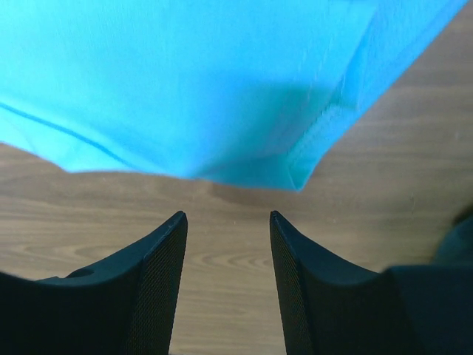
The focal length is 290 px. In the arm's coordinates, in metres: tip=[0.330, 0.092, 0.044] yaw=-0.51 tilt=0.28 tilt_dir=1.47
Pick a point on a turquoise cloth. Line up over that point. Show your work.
Turquoise cloth: at (235, 92)
Spot straight below the gripper: (233, 182)
Error right in the image ~ 0.002 m
Error up in the image ~ 0.056 m
Image right, in the arm's axes = (cos(yaw), sin(yaw)) = (cos(-0.51), sin(-0.51)) = (0.873, -0.488)
Image up, in the arm's axes = (-sin(yaw), cos(yaw)) = (0.488, 0.873)
Move = error right * image right + error up * image up = 0.002 * (0.873, -0.488) + 0.056 * (0.488, 0.873) = (0.029, 0.048) m
Goal = tip + move = (0.330, 0.092) + (0.029, 0.048) = (0.359, 0.140) m
Distance to move = sqrt(0.029**2 + 0.048**2) = 0.056 m
Lined up already (within 0.02 m)? 0.056 >= 0.02, so no
